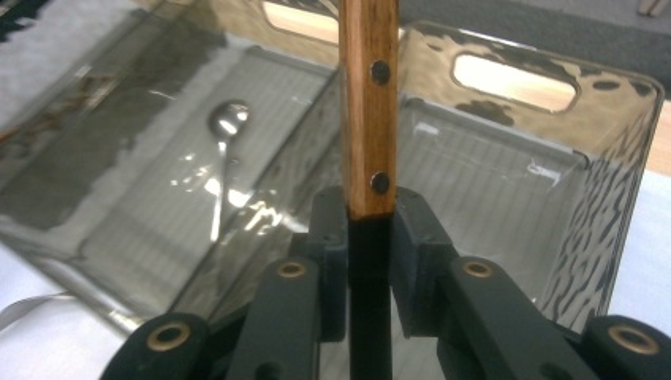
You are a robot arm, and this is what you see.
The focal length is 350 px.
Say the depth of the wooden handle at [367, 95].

About 84mm.

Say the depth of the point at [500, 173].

About 267mm.

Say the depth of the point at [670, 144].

About 268mm.

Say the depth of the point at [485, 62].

About 242mm.

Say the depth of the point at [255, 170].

About 292mm.

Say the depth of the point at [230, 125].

About 315mm.

